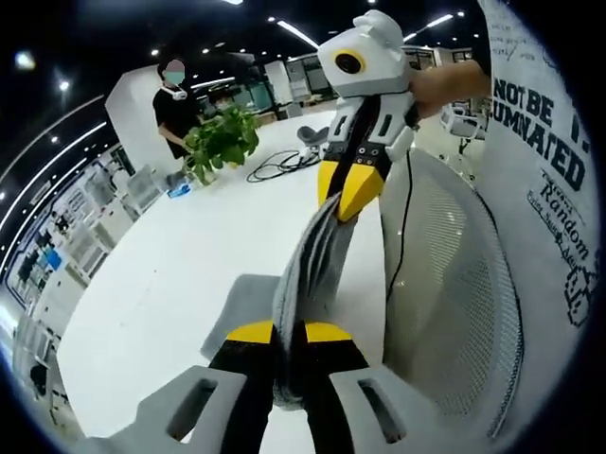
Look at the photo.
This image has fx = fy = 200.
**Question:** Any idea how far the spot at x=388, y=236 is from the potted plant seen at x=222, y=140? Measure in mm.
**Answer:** roughly 665 mm

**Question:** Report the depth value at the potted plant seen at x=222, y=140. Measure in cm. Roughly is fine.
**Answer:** roughly 68 cm

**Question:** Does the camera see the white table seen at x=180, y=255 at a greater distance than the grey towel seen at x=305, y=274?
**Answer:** yes

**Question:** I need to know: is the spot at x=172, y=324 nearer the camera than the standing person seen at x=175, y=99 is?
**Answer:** yes

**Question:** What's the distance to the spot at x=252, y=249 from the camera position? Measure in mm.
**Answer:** roughly 452 mm

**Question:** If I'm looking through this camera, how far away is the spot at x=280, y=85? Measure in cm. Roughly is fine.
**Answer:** roughly 491 cm

